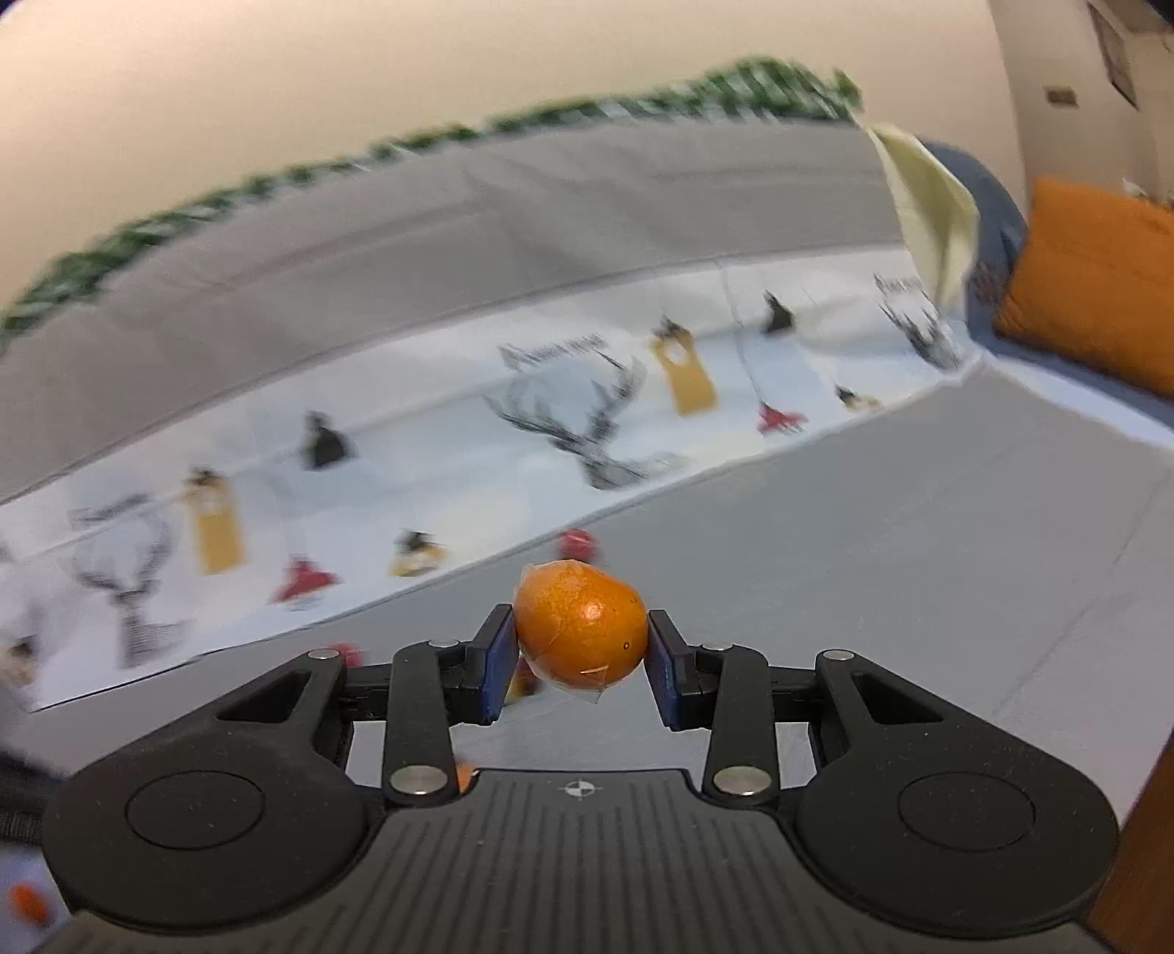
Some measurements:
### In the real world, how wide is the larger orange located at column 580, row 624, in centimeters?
~3.5 centimeters

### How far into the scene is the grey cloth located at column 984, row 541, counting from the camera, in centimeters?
~39.7 centimeters

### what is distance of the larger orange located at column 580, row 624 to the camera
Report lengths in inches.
~4.9 inches

